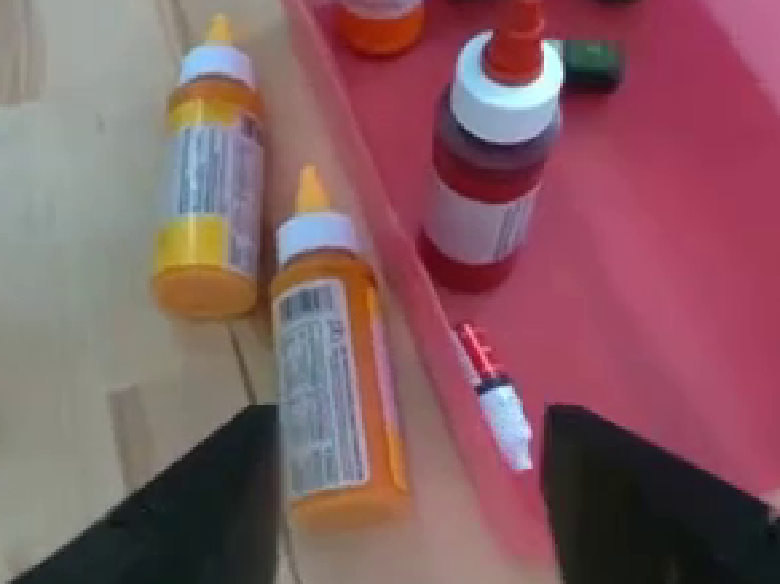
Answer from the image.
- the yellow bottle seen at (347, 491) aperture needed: 1.2 in
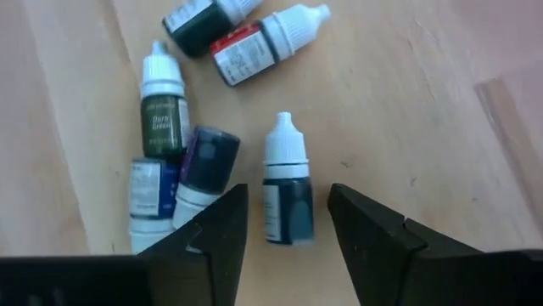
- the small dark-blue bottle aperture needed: 0.6 in
